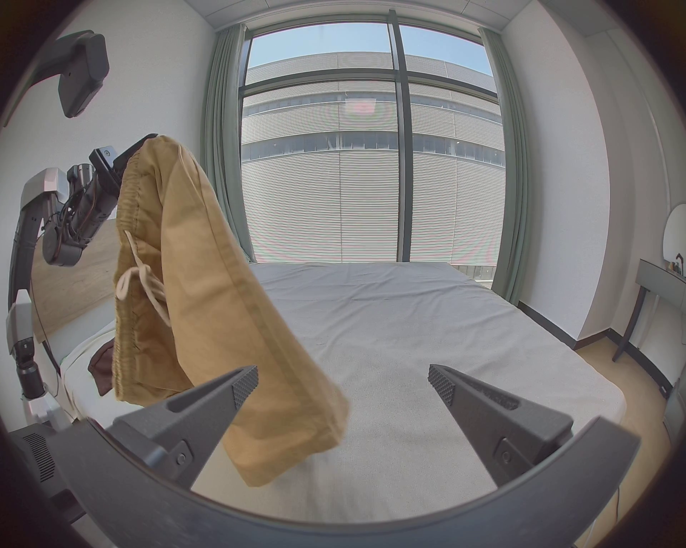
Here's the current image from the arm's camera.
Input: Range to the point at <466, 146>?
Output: Around 3.8 feet.
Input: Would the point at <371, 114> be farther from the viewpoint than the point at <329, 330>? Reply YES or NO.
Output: YES.
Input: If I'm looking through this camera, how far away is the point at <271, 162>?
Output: Around 4.4 feet.
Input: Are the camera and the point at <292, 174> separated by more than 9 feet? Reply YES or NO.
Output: NO.
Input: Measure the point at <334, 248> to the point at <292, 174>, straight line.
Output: Around 2.3 feet.
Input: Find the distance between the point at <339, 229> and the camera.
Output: Around 4.9 feet.
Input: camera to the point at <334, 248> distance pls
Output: Around 5.1 feet.
